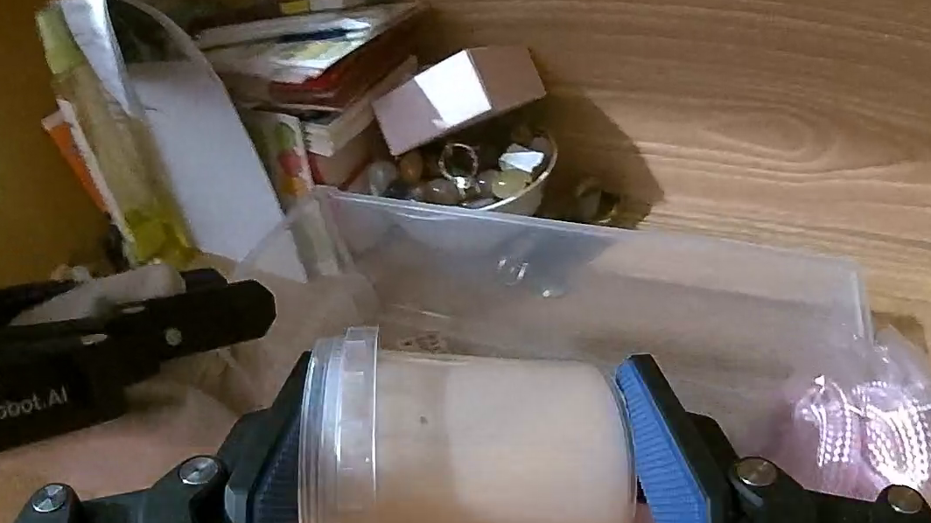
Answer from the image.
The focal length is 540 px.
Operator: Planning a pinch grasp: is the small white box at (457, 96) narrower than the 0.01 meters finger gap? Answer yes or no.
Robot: no
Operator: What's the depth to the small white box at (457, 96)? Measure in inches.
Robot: Somewhere near 10.5 inches.
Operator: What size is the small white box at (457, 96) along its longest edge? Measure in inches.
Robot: Around 3.8 inches long.
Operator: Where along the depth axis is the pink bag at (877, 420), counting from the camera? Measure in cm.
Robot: It's roughly 9.0 centimeters from the lens.
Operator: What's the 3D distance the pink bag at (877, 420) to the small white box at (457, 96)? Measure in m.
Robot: It's about 0.230 meters.
